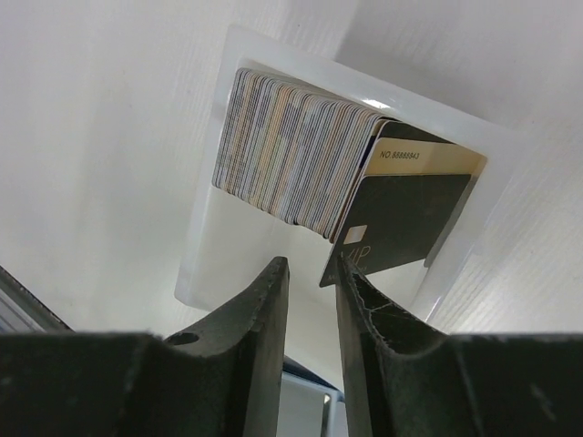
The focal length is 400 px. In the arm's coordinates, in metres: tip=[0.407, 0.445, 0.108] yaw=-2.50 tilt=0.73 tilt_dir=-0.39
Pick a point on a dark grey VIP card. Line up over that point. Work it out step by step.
Dark grey VIP card: pixel (403, 205)
Going straight down, the gripper lands at: (377, 208)
Error right in the picture ≈ 0.026 m
Error up in the picture ≈ 0.018 m
Picture right, in the arm's axes = (cos(yaw), sin(yaw)) = (cos(-2.50), sin(-2.50)) = (-0.801, -0.598)
Picture up, in the arm's axes = (-sin(yaw), cos(yaw)) = (0.598, -0.801)
Move = error right × picture right + error up × picture up = 0.026 × (-0.801, -0.598) + 0.018 × (0.598, -0.801) = (-0.010, -0.030) m
Target = tip + move = (0.407, 0.445) + (-0.010, -0.030) = (0.397, 0.415) m
Distance to move = √((-0.010)² + (-0.030)²) = 0.032 m
Already lined up (within 0.02 m)? 0.032 ≥ 0.02, so no
